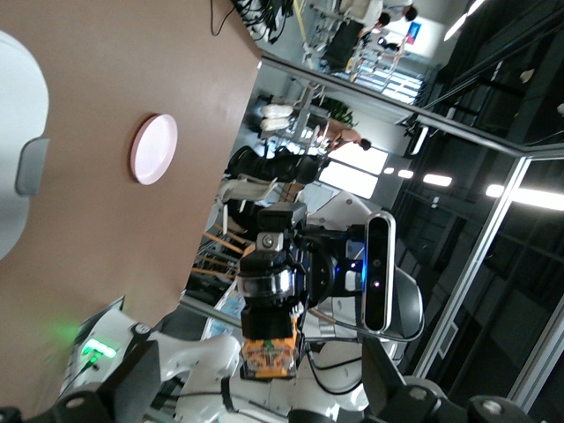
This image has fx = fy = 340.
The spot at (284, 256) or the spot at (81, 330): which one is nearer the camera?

The spot at (284, 256).

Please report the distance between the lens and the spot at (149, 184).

907 mm.

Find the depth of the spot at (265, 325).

325 mm.

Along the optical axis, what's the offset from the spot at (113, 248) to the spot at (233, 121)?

547 mm.

